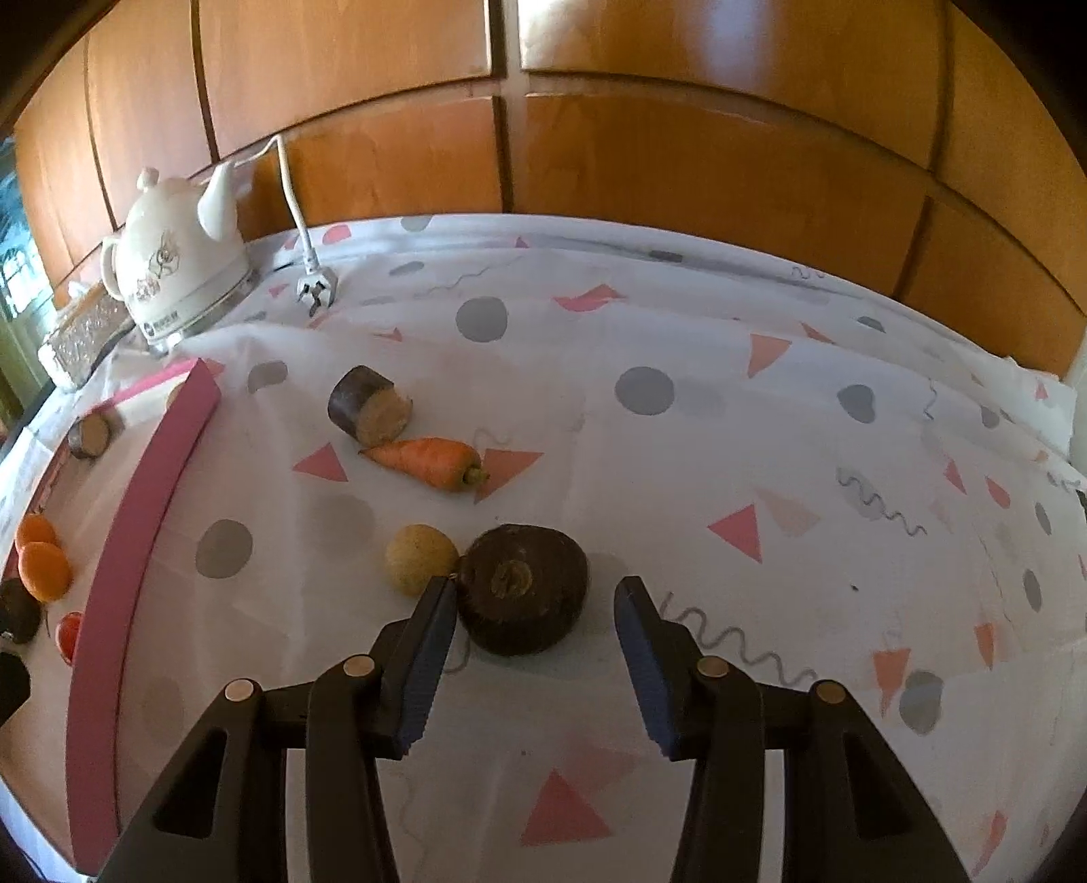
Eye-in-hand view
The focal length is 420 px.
Would you need to subtract from the patterned cloth at <782, 476>'s x-coordinate to reach the centre's x? yes
A person stands in front of the camera, facing it. Which of their hands, right or left, is farther from the patterned cloth at <782, 476>? right
